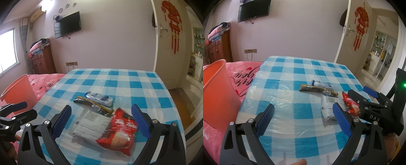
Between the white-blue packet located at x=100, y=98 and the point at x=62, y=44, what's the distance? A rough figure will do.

Roughly 183 centimeters

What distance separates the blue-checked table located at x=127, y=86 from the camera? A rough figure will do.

Roughly 33 centimeters

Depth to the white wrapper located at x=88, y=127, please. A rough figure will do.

Roughly 16 centimeters

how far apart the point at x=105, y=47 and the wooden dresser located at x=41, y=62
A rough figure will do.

Roughly 168 centimeters

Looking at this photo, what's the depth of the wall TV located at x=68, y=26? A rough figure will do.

Roughly 115 centimeters

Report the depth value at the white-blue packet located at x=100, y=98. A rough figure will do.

Roughly 24 centimeters

